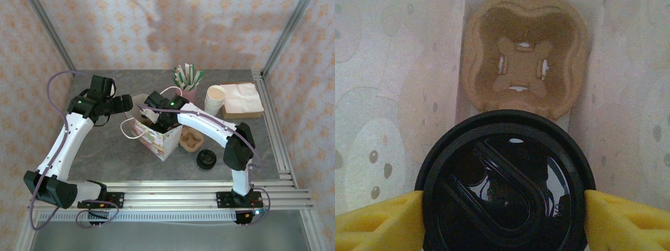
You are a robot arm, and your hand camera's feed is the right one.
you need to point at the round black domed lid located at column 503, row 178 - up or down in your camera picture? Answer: Up
